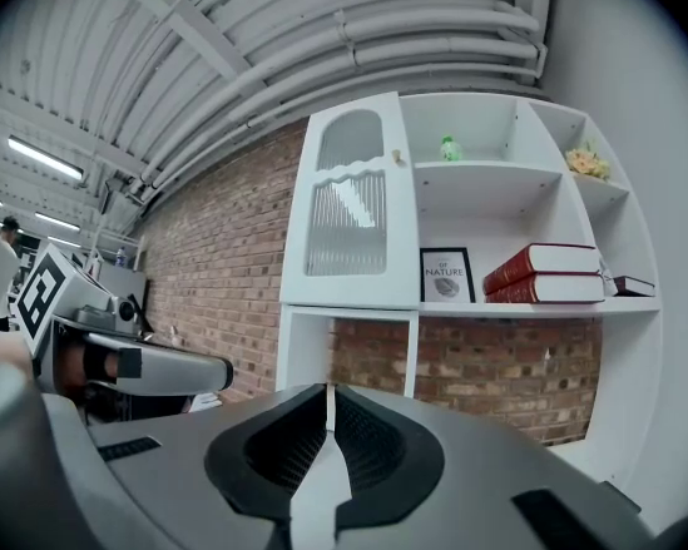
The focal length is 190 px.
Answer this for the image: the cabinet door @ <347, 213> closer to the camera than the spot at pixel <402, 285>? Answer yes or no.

No.

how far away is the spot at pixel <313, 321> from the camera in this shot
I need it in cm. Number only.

51.1

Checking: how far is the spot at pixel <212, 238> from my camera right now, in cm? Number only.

108.4

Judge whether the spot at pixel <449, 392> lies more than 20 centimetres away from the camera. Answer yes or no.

Yes.

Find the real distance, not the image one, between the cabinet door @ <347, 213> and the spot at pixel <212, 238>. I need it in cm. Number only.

110.3

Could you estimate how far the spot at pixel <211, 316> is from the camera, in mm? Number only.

927

